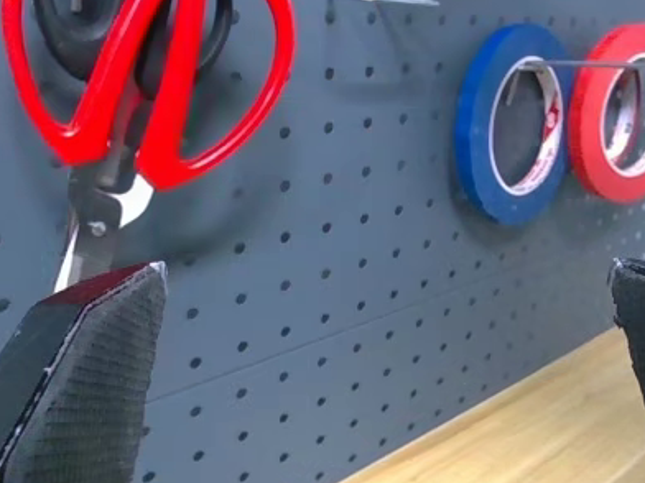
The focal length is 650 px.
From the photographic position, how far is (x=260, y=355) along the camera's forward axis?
0.339m

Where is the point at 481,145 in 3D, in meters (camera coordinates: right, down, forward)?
(0.088, -0.054, 0.360)

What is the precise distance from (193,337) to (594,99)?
285 mm

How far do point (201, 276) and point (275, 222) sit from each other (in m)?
0.044

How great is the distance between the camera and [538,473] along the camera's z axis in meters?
0.393

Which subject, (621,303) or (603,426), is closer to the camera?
(621,303)

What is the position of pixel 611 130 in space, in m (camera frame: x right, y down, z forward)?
(0.204, -0.079, 0.455)

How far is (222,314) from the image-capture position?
1.029ft

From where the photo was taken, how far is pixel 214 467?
34.4cm

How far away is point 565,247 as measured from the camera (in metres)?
0.487

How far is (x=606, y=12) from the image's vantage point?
435 millimetres

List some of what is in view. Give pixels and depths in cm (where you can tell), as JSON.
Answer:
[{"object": "blue roll", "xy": [510, 122]}, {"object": "solid red tape roll", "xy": [631, 109], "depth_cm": 45.0}]

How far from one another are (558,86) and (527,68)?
0.116ft

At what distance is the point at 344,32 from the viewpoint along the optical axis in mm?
303

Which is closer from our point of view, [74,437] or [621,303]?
[74,437]

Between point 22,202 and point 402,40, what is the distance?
0.642 feet

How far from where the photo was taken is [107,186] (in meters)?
0.207

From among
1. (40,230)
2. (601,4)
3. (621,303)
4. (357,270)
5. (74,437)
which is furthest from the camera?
(601,4)
